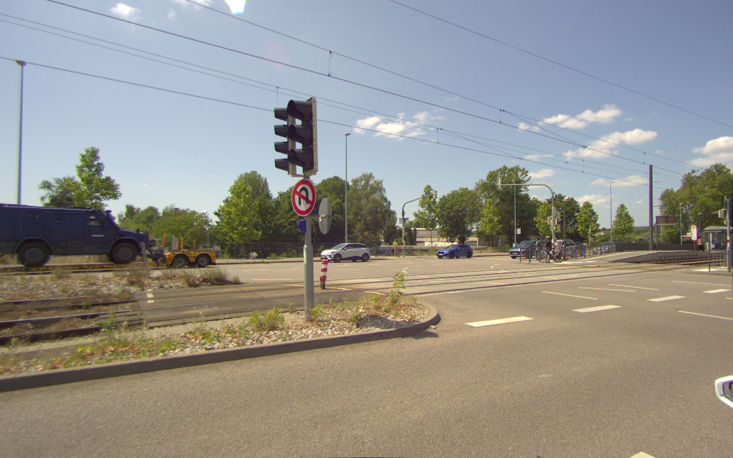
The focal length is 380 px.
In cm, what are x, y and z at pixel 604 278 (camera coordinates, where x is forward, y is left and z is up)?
(1326, -828, -156)

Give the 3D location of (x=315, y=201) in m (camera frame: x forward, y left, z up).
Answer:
(6.33, 0.90, 0.49)

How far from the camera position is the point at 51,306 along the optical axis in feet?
25.9

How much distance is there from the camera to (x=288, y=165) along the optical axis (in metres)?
6.09

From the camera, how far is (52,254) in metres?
18.5

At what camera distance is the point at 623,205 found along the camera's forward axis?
74.5m

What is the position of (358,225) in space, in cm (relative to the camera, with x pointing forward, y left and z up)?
(7001, 202, 112)

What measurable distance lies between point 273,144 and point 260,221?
178ft

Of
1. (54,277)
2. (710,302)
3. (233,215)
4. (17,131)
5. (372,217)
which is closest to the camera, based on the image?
(710,302)

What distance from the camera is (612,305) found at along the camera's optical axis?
314 inches

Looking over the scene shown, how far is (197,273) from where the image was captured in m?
12.6

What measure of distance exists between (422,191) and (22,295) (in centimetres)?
4183

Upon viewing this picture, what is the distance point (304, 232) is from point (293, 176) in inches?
2656

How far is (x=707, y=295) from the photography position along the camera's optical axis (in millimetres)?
9346

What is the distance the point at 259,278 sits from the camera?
12.9 m

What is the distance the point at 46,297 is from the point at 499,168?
75.7m

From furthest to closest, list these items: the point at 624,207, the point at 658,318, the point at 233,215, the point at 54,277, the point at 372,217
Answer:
the point at 624,207
the point at 372,217
the point at 233,215
the point at 54,277
the point at 658,318

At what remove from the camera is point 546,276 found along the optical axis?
45.3ft

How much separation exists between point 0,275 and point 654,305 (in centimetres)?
1780

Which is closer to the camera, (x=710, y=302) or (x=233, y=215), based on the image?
(x=710, y=302)

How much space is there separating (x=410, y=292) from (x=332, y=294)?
186 centimetres

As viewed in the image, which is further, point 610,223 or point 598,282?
point 610,223

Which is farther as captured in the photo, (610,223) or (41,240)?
(610,223)
